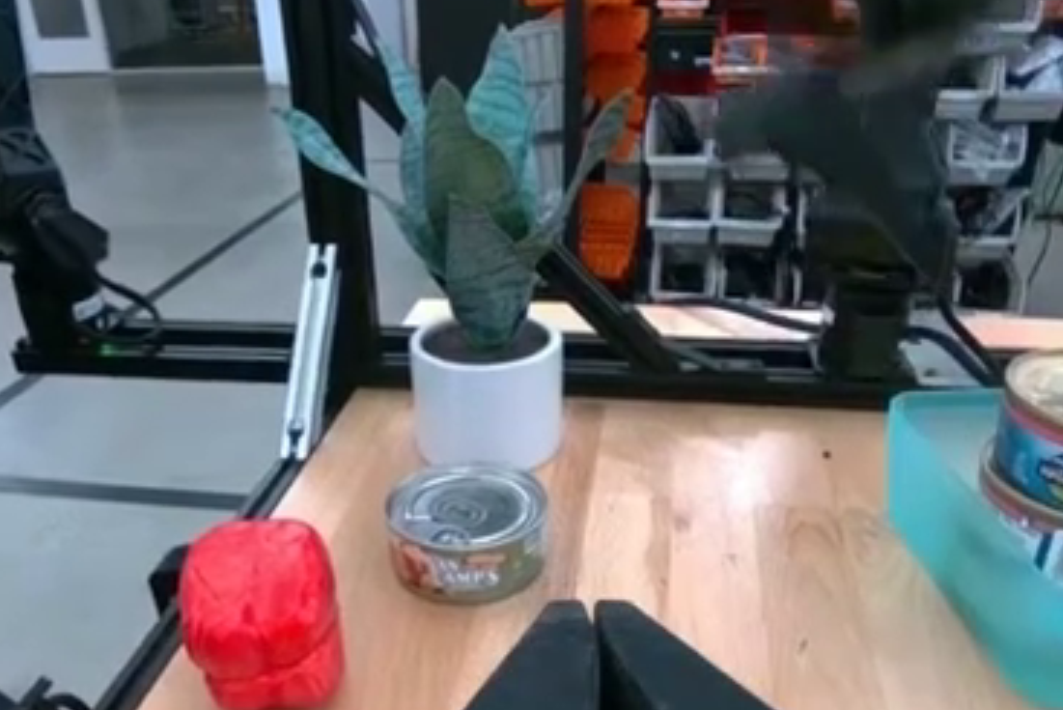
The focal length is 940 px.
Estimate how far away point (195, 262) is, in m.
3.337
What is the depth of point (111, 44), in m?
5.587
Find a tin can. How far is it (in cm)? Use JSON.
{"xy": [467, 514], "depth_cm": 47.5}
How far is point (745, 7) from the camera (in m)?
2.038
